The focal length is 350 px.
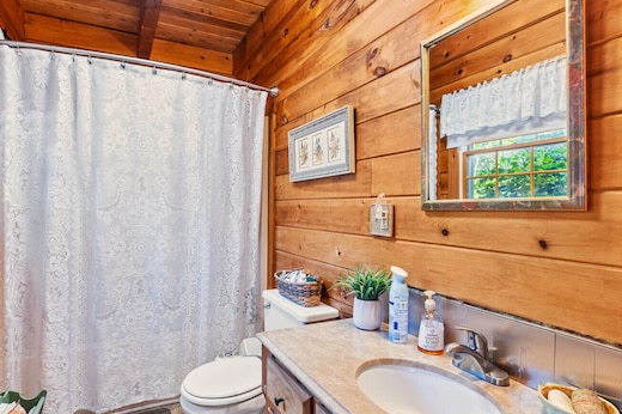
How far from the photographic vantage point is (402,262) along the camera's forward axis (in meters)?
1.29

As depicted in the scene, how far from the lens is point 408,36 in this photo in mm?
1278

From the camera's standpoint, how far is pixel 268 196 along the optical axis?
2.41m

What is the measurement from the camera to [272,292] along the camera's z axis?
1.88 meters

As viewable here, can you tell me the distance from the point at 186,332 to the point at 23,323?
818 millimetres

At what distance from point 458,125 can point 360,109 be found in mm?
511

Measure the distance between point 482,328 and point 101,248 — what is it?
1.86 m

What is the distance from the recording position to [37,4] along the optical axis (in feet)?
7.34

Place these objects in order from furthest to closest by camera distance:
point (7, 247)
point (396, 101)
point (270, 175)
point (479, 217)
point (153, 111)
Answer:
point (270, 175)
point (153, 111)
point (7, 247)
point (396, 101)
point (479, 217)

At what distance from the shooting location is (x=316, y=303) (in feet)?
5.36

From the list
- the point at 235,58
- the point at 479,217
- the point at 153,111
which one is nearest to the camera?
the point at 479,217

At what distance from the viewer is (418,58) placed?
1.24m

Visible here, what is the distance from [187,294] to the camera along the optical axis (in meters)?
2.09

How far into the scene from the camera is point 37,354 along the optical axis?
176 cm

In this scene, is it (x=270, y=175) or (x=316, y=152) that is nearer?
(x=316, y=152)

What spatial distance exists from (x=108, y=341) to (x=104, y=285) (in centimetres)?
32

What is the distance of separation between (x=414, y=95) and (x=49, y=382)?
2.24 metres

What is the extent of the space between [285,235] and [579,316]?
5.33ft

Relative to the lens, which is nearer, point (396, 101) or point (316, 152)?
point (396, 101)

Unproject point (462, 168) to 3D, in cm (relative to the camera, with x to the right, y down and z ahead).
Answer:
(46, -12, 108)

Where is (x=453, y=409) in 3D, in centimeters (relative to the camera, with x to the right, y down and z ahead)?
(37, 53, 91)

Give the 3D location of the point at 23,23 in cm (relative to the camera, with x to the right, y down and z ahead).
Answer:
(-192, -122, 231)
